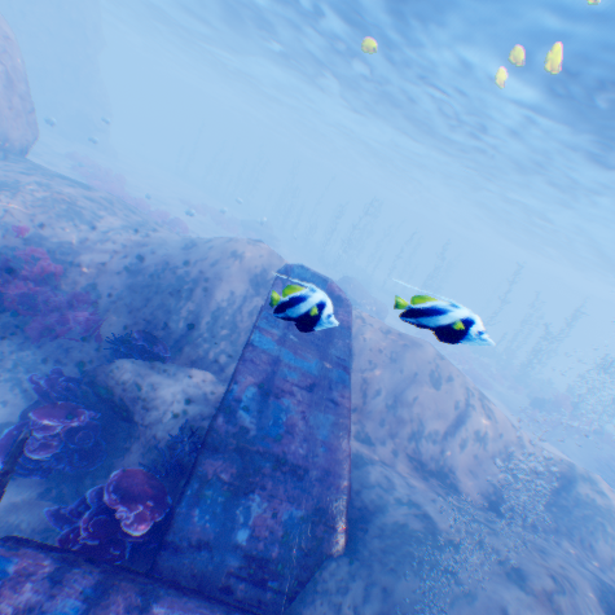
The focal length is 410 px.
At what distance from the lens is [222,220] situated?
3341 cm

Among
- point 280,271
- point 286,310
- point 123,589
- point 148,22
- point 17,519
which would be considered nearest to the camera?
point 286,310

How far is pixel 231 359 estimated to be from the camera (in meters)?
9.63

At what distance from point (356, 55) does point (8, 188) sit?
18552mm

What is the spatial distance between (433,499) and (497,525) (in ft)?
3.58

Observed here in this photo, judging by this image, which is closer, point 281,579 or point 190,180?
point 281,579

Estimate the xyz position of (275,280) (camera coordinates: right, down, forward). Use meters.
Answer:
(-0.64, -0.51, 8.19)

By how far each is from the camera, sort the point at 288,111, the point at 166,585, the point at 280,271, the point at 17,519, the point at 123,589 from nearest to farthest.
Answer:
the point at 123,589 < the point at 166,585 < the point at 17,519 < the point at 280,271 < the point at 288,111

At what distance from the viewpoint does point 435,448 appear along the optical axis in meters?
9.18

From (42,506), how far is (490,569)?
665 centimetres

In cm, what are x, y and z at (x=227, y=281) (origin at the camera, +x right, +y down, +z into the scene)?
(-205, -62, 1059)

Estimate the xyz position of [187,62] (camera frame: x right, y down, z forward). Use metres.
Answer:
(-15.36, -30.87, 54.52)

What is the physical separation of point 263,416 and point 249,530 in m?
1.69

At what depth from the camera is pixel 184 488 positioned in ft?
18.8

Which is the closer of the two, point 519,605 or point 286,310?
point 286,310

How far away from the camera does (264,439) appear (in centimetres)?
647

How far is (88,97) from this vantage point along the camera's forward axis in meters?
39.1

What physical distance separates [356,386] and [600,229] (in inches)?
1182

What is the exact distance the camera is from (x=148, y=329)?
983 cm

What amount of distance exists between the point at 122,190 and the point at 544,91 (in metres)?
21.8

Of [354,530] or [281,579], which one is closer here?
[281,579]

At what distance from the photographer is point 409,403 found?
31.4 feet

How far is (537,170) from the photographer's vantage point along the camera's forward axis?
83.4 ft
